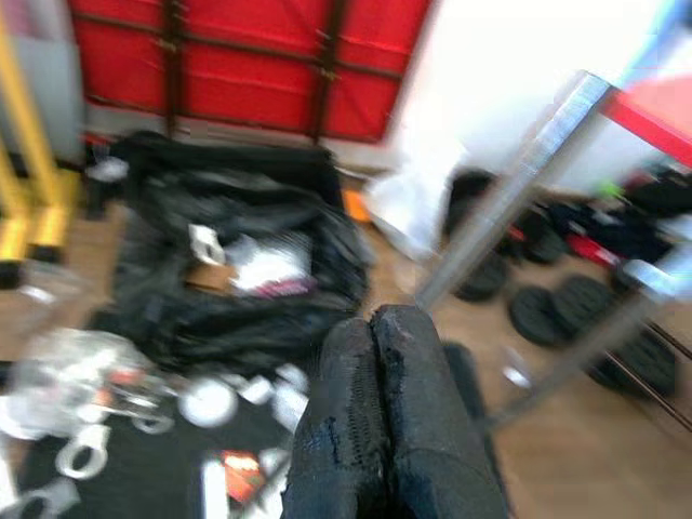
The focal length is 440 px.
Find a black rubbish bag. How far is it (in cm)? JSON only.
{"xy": [239, 191], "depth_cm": 90.8}
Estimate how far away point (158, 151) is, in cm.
85.7
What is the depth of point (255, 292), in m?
0.862
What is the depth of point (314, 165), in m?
0.958
